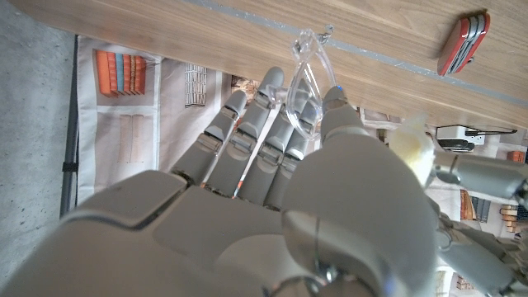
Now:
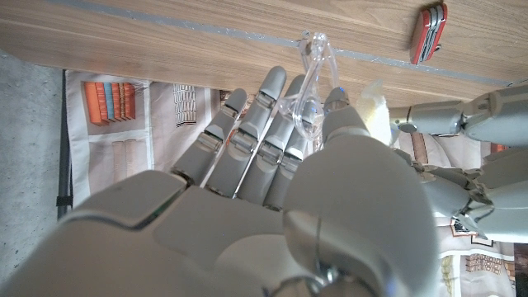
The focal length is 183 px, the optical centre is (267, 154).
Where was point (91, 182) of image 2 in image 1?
[97, 152]
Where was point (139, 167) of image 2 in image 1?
[145, 144]
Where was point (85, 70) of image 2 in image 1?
[97, 38]
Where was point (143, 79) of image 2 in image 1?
[155, 54]
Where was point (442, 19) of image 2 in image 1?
[482, 31]
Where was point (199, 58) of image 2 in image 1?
[214, 40]
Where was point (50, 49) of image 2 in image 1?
[63, 12]
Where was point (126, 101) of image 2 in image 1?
[137, 75]
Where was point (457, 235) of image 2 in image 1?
hidden
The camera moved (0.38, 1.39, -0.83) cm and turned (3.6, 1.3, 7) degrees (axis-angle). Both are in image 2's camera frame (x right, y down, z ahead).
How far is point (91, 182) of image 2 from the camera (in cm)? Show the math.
In image 1: (97, 152)
Lens distortion: small
With the camera's turn undone = (97, 152) rotated by (-3.6, -1.3, -7) degrees = (90, 185)
Shift in y = 185 − 182 = 3 px, too small to triangulate
Estimated depth ≈ 52.2 cm
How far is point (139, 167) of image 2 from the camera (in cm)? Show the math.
In image 1: (145, 144)
Lens distortion: small
With the camera's turn undone = (145, 144) rotated by (-3.6, -1.3, -7) degrees = (139, 171)
Shift in y = 171 − 167 = 4 px, too small to triangulate
Estimated depth ≈ 54.3 cm
